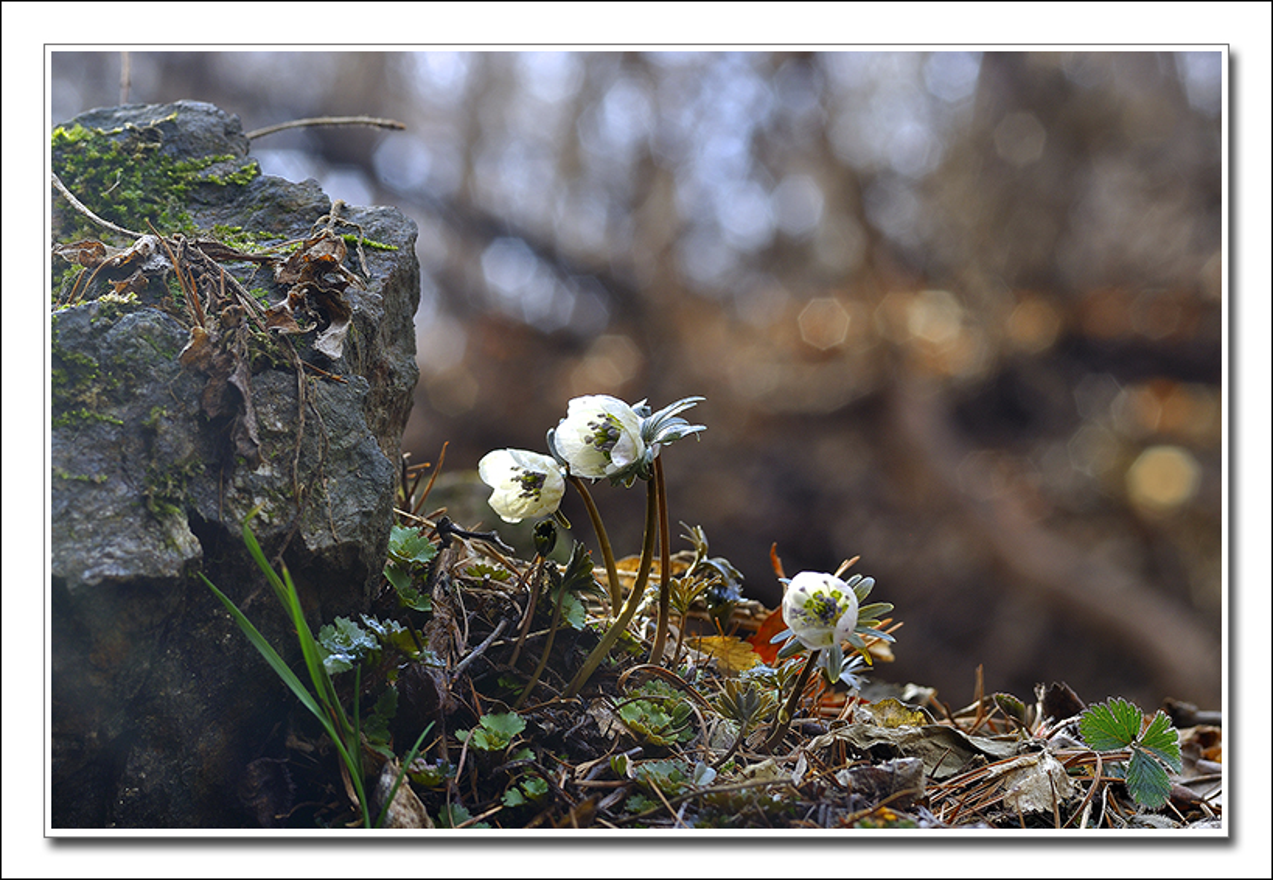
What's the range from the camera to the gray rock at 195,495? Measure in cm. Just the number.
19.5
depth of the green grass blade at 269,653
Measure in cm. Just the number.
19.0
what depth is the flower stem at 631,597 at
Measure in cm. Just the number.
21.2
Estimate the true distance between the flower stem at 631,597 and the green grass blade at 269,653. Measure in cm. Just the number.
7.2
